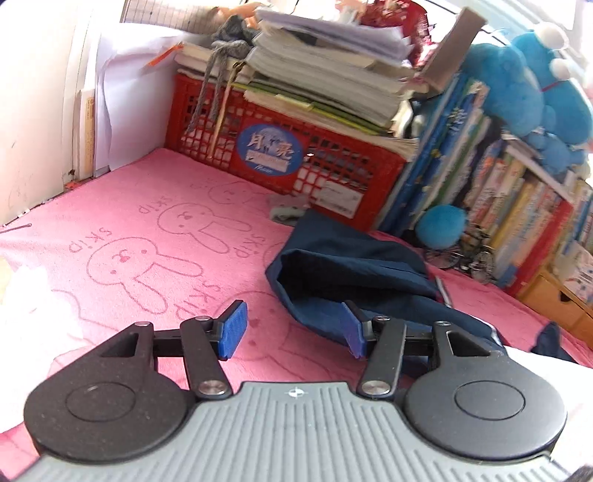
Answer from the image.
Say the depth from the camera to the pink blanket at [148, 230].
The pink blanket at [148, 230] sits about 25.4cm away.
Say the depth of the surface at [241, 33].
The surface at [241, 33] sits about 35.9cm away.
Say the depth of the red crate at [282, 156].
The red crate at [282, 156] sits about 39.1cm away.
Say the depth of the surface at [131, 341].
The surface at [131, 341] sits about 7.8cm away.
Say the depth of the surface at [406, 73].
The surface at [406, 73] sits about 29.3cm away.
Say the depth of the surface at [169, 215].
The surface at [169, 215] sits about 28.6cm away.
